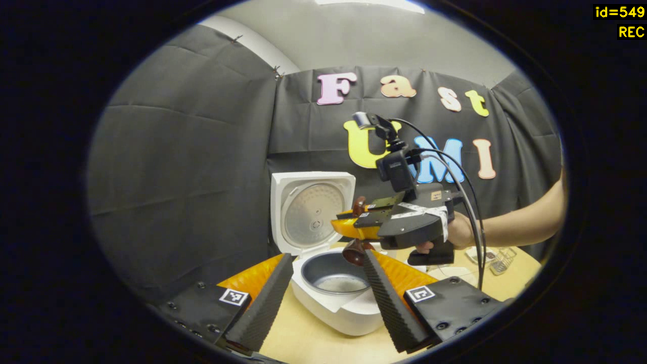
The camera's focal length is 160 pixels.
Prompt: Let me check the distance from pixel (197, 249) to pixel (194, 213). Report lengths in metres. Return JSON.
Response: {"result_m": 0.204}

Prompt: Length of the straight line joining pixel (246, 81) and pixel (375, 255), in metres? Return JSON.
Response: {"result_m": 1.209}

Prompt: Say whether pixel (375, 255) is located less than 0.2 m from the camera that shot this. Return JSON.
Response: {"result": true}

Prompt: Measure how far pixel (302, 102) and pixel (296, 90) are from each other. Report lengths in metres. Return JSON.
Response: {"result_m": 0.159}

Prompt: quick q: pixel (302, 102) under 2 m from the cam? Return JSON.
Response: {"result": true}

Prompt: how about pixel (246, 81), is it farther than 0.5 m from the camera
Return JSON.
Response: {"result": true}

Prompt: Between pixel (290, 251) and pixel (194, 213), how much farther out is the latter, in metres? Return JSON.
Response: {"result_m": 0.157}

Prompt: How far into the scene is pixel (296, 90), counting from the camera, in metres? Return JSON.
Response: {"result_m": 1.021}

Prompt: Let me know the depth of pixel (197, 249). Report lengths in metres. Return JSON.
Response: {"result_m": 0.528}

